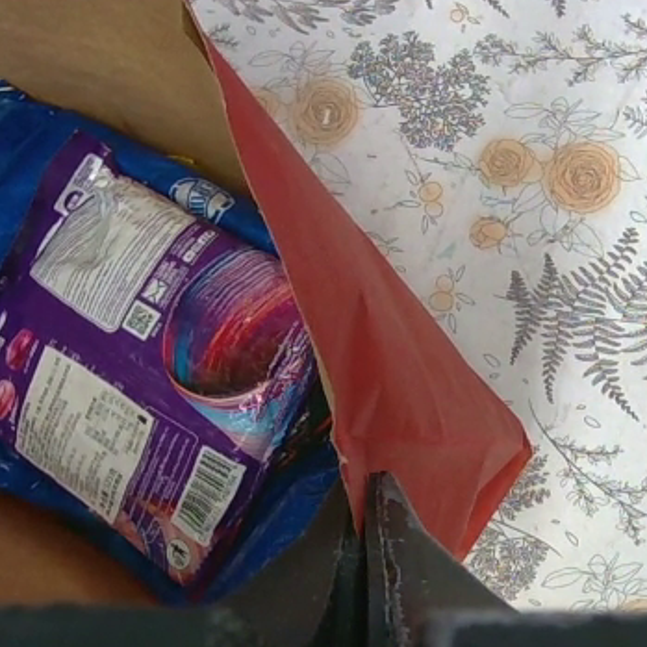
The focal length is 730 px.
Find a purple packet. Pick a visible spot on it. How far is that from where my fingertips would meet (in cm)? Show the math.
Where the fingertips would meet: pixel (366, 486), depth ~ 14.9 cm
Purple packet: pixel (134, 351), depth ~ 27.2 cm
Forward = object depth - fingertip depth = 27.2 - 14.9 = 12.3 cm
Right of the fingertips ~ -8.8 cm
Down from the fingertips ~ -3.5 cm
Total distance = sqrt(forward**2 + right**2 + down**2) = sqrt(12.3**2 + (-8.8)**2 + (-3.5)**2) = 15.5 cm
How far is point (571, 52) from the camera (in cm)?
38.8
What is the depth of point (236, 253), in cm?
27.2
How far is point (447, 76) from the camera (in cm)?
39.7
